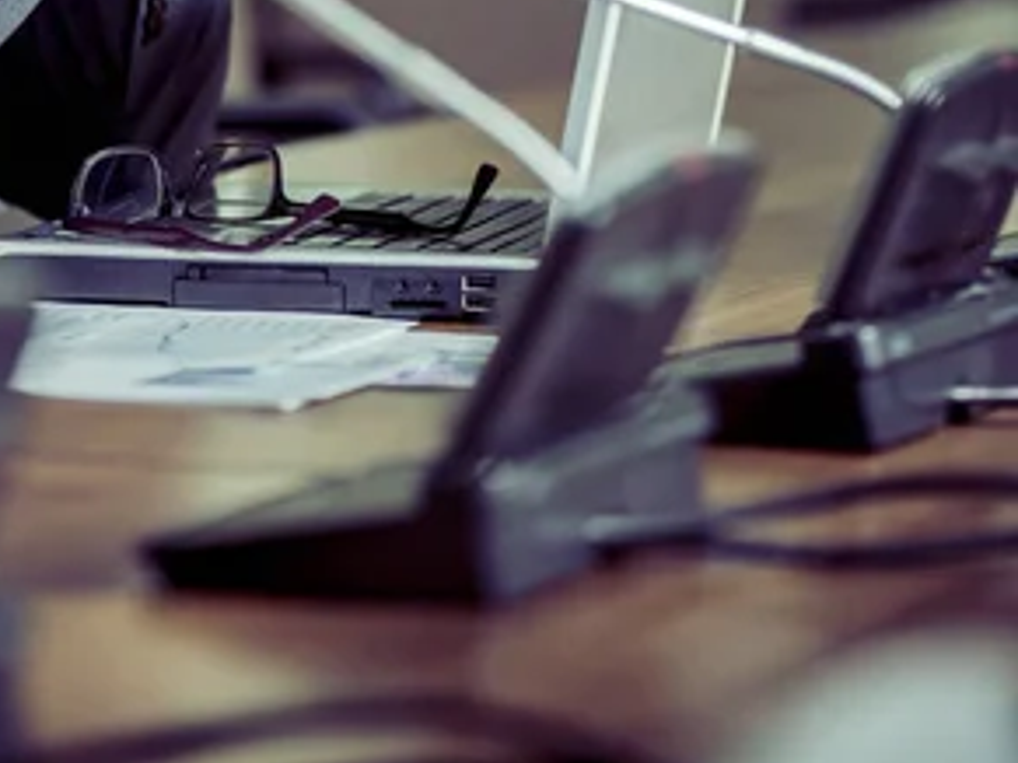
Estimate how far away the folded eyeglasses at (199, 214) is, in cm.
385.2
